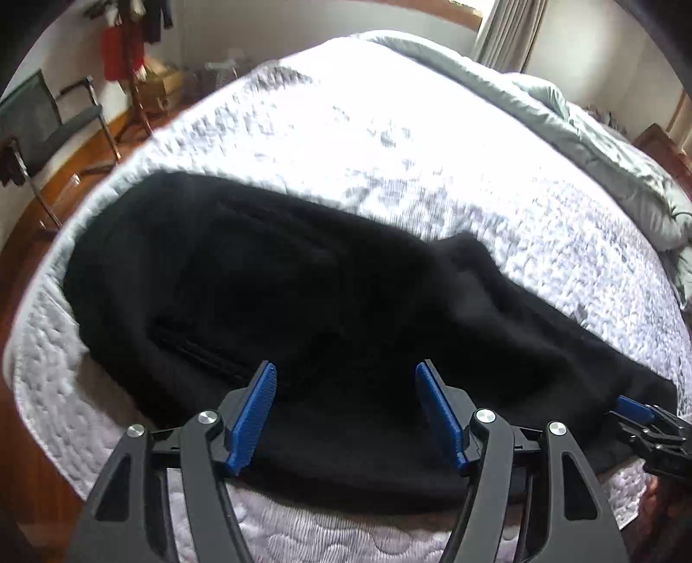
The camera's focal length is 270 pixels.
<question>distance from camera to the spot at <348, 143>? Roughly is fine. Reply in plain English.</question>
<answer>The distance between the camera and the spot at <348, 143> comes out to 318 mm.</answer>
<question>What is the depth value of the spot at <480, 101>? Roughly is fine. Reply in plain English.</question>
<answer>Along the camera's viewing axis, the spot at <480, 101> is 713 mm out.</answer>
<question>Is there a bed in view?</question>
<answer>yep</answer>
